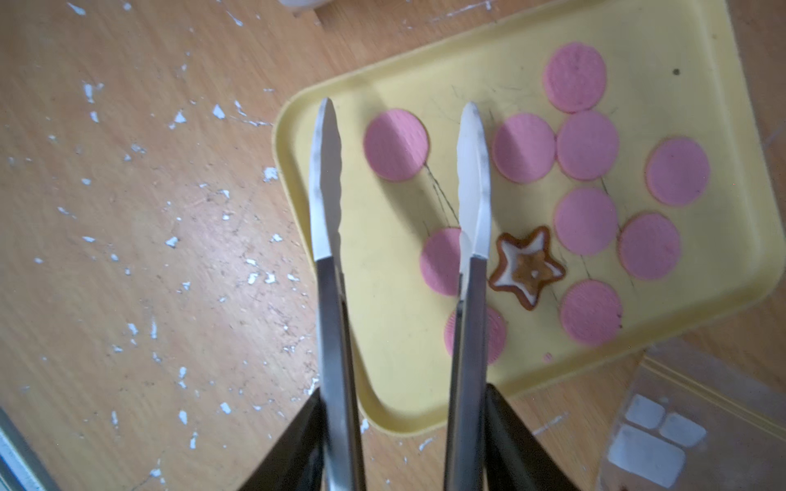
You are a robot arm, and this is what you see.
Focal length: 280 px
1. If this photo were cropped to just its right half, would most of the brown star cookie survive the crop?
yes
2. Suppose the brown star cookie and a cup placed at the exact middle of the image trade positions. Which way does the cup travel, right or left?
right
